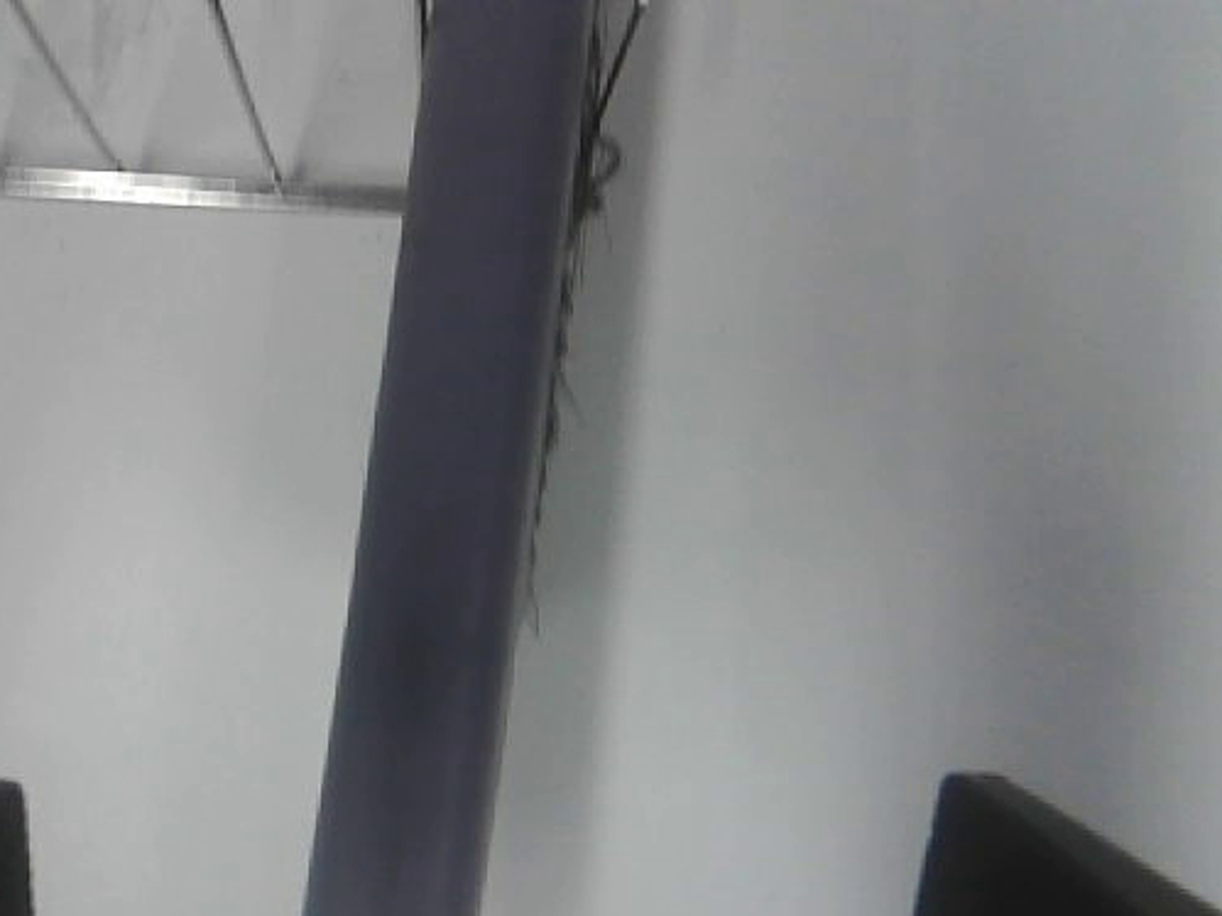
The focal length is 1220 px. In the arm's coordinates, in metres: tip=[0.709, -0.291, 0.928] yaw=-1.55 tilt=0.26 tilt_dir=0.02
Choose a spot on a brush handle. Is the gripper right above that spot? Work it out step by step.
Brush handle: at (439, 635)
Going straight down, the gripper lands at: (465, 682)
Offset right in the image ≈ -0.004 m
Offset up in the image ≈ 0.007 m
Image right, in the arm's axes = (cos(yaw), sin(yaw)) = (cos(-1.55), sin(-1.55)) = (0.021, -1.000)
Image up, in the arm's axes = (-sin(yaw), cos(yaw)) = (1.000, 0.021)
Move = offset right · image right + offset up · image up = -0.004 · (0.021, -1.000) + 0.007 · (1.000, 0.021) = (0.007, 0.004) m
Target = tip + move = (0.709, -0.291) + (0.007, 0.004) = (0.716, -0.287) m
Length of the move = √(0.007² + 0.004²) = 0.008 m
Lined up (within 0.02 m)? 0.008 < 0.02, so yes
